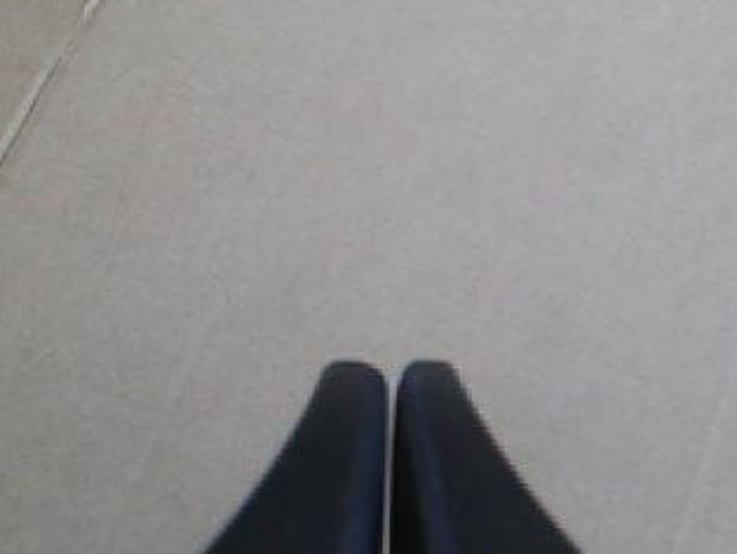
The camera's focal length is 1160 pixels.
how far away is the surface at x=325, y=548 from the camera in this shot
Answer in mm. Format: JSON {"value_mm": 86}
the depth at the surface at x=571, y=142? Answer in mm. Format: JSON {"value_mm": 286}
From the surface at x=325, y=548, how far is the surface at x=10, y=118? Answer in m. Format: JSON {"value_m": 0.233}
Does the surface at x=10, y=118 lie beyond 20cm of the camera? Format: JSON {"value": true}
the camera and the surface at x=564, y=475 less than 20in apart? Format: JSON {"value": true}
